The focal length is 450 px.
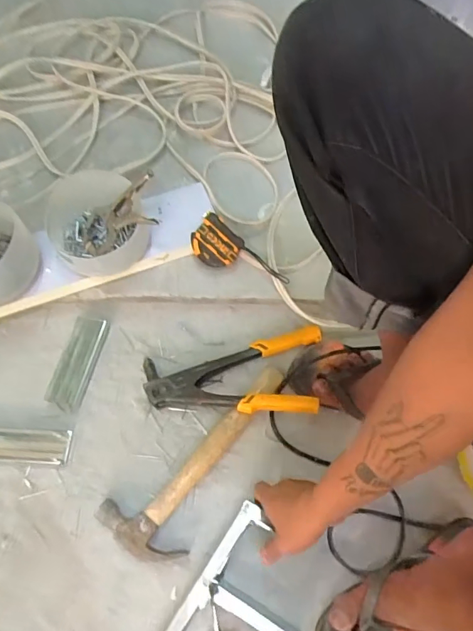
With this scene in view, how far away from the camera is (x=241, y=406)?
641 millimetres

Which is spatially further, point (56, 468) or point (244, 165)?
point (244, 165)

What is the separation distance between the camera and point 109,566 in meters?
0.579

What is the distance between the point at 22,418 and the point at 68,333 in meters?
0.141

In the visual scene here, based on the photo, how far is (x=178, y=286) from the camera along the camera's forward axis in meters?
0.707

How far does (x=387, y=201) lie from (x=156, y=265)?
1.478ft

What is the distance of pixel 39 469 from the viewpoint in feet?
2.076

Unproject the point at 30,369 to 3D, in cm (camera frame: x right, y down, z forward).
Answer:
(-31.7, 8.3, 69.5)

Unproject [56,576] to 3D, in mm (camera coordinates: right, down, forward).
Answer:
(-231, 335, 580)

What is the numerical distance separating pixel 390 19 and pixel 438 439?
31.0cm

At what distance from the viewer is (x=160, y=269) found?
0.718 m

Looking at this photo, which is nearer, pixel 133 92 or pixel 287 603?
pixel 287 603

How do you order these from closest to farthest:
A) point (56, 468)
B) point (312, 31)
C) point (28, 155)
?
1. point (312, 31)
2. point (56, 468)
3. point (28, 155)

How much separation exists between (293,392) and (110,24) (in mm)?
787

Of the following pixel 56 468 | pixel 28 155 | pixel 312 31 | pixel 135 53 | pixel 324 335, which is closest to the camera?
pixel 312 31

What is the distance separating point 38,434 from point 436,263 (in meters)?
0.571

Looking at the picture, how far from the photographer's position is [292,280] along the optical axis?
0.724 meters

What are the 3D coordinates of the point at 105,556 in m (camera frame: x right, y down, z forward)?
(-0.169, 0.311, 0.585)

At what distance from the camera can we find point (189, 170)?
78.9cm

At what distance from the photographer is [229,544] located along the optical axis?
1.859 ft

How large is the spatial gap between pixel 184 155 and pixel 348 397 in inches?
19.59

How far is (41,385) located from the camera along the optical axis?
0.685 m

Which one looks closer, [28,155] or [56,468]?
[56,468]
